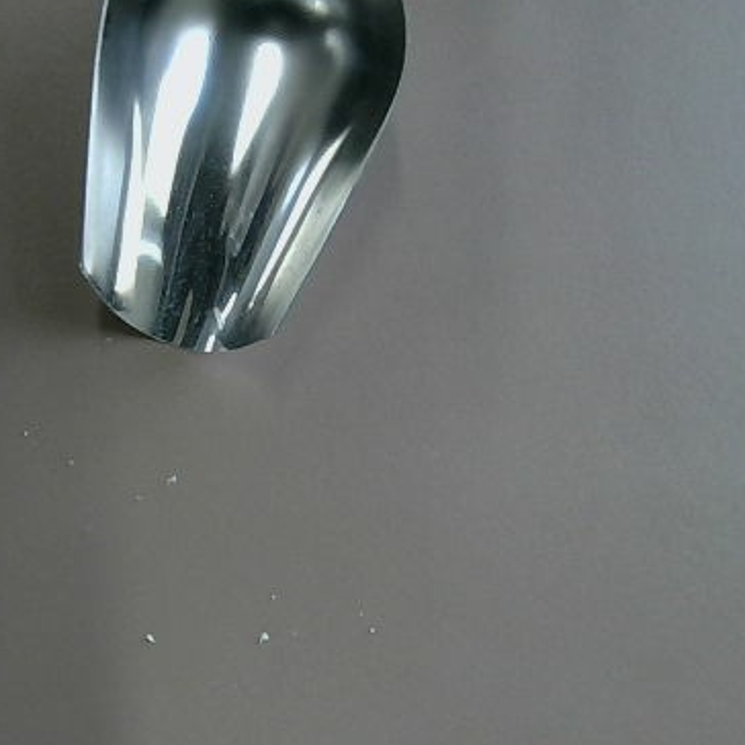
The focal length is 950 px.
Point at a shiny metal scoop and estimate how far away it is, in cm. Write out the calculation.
Pixel: (254, 25)
Edge pixels: (92, 115), (373, 140)
Size in pixels = √((373 − 92)² + (140 − 115)²) = 282 px
True size ≈ 9.2 cm
Depth = focal length × true size / size in pixels = 950 × 9.2 / 282 = 31.0 cm
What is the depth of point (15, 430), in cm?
32.9
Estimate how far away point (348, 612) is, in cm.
33.1
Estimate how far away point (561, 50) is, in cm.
33.9
